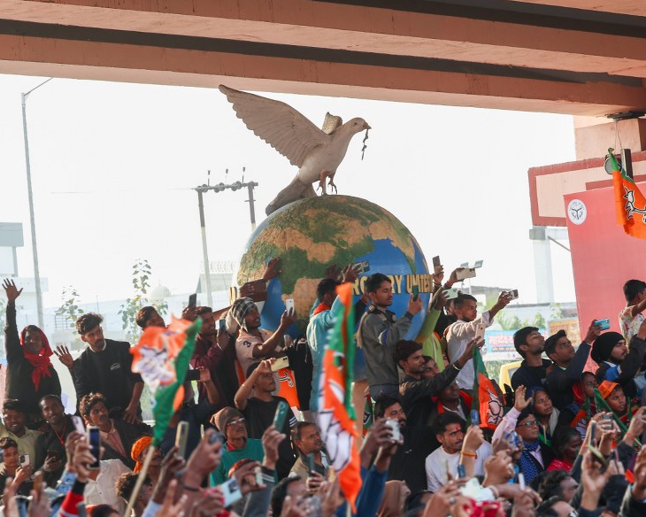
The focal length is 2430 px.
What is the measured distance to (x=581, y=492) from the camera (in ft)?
40.7

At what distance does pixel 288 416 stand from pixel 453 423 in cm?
126

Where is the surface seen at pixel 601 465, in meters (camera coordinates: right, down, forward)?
(1.33, 0.99, 11.63)

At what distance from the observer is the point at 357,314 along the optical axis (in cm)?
1801

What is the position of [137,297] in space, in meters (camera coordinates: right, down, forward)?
(-3.53, 0.75, 46.35)

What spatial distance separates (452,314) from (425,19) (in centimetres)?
315

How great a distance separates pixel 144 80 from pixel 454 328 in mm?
4777

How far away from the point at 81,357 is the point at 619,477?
584 centimetres

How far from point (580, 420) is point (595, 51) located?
769 cm

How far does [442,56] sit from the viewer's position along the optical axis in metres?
23.6

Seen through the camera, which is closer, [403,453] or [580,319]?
[403,453]

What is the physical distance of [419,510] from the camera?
12.1 metres

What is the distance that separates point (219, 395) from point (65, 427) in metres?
1.08

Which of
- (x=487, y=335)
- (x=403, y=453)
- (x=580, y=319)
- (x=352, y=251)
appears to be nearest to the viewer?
(x=403, y=453)

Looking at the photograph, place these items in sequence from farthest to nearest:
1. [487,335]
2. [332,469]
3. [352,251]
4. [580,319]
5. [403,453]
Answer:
1. [487,335]
2. [580,319]
3. [352,251]
4. [403,453]
5. [332,469]

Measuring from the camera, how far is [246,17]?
1992 cm

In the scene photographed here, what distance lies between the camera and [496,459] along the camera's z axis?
1119 cm

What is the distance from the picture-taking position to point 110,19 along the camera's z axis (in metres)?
19.1

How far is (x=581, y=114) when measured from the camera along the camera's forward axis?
29942 millimetres

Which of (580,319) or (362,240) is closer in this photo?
(362,240)

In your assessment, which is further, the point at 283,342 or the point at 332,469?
the point at 283,342

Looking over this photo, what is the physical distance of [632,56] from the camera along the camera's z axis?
84.0 feet

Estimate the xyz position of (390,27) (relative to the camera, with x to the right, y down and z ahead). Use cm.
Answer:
(61, -206, 2181)
